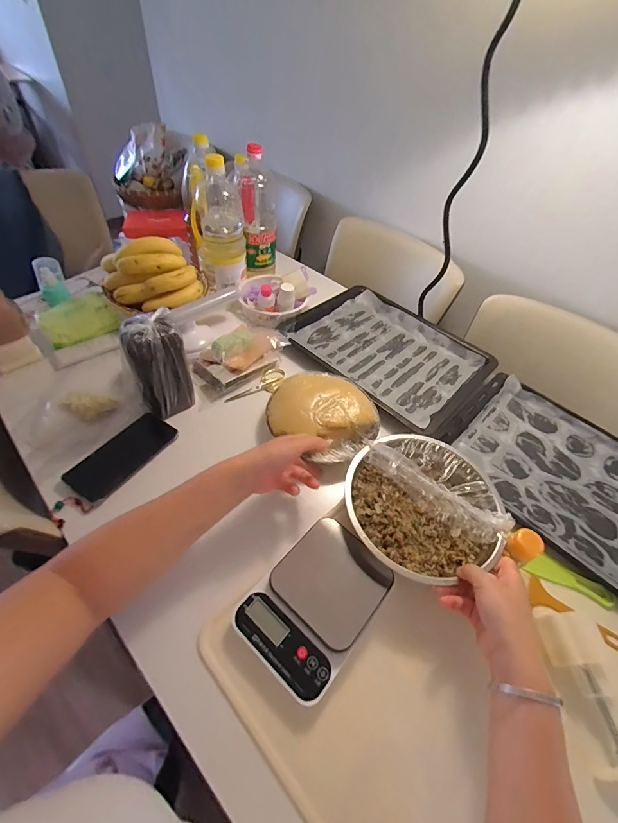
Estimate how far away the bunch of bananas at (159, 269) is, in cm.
73.8
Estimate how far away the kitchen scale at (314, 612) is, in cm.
45.0
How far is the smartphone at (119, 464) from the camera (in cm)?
57.3
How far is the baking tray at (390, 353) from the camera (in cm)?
78.7
